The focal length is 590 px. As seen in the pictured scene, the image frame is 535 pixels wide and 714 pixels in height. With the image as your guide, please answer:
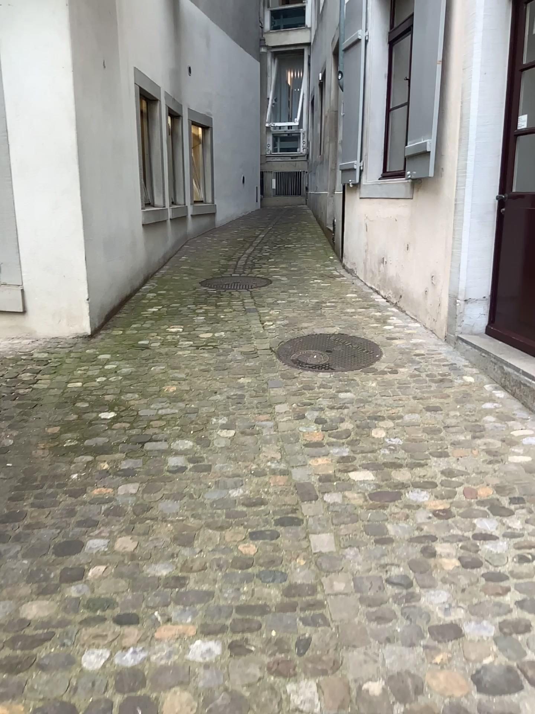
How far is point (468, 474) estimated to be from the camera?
2.58m

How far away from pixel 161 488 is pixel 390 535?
3.22 feet

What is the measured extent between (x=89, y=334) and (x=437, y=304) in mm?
2610

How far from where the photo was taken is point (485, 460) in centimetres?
268

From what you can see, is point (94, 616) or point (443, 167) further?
point (443, 167)

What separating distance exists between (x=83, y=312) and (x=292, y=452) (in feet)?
7.81

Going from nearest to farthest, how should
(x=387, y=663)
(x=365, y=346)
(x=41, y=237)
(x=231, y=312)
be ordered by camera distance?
(x=387, y=663) → (x=365, y=346) → (x=41, y=237) → (x=231, y=312)

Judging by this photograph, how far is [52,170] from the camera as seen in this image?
427cm

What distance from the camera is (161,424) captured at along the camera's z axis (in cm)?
313

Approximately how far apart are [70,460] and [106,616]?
106 centimetres

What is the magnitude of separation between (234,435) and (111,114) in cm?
310

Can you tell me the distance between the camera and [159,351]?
4148 millimetres

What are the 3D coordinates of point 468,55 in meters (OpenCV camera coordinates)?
(1.26, -1.83, 3.71)

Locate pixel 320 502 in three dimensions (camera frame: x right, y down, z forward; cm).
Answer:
(22, 63, 243)

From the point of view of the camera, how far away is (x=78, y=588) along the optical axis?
201 centimetres

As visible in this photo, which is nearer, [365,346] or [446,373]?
[446,373]

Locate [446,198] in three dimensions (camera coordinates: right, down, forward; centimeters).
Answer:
(123, -103, 406)

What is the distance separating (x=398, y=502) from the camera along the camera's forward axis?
7.89 ft

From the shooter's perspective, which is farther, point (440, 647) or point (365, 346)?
point (365, 346)

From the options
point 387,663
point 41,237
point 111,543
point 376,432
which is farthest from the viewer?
point 41,237

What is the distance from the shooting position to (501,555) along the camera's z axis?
82.4 inches

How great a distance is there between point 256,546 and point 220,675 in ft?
1.82

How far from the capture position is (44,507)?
245 cm
